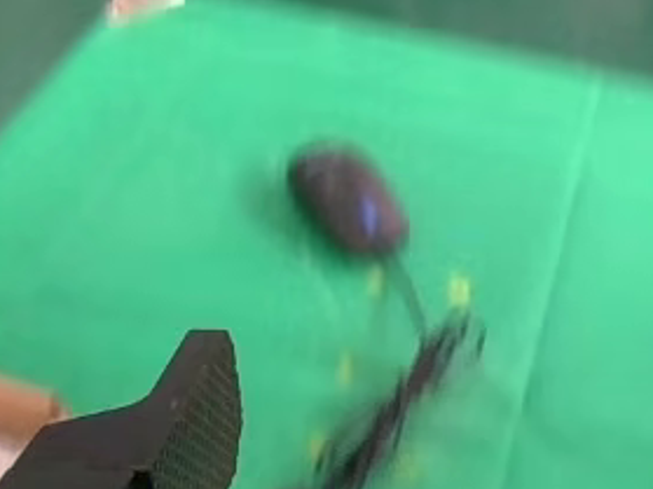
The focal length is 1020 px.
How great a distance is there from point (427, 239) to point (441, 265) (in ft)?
0.073

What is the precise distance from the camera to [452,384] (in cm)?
57.2

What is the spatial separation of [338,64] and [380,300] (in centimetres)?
21.5

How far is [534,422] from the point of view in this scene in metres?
0.553

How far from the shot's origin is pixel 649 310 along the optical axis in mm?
596

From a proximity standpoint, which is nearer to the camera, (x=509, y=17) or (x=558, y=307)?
(x=558, y=307)

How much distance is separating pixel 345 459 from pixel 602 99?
1.097 feet

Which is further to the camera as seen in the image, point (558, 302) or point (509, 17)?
point (509, 17)

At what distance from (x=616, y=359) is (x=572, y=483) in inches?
3.42

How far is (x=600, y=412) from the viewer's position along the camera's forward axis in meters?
0.554

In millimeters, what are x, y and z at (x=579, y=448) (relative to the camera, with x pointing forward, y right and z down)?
(541, 139, 112)

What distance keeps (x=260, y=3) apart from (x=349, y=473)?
0.405 metres

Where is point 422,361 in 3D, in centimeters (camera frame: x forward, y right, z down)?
(58.0, 5.6, 6.7)

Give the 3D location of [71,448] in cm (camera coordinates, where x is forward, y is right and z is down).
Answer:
(13.0, -3.0, 2.5)

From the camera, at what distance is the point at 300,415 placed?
568 millimetres

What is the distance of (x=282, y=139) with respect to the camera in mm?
708

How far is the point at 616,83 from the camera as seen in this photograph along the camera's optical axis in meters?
0.728

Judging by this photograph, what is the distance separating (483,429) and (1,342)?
0.916 feet

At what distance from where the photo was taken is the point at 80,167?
0.703 metres

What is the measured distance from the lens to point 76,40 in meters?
0.801
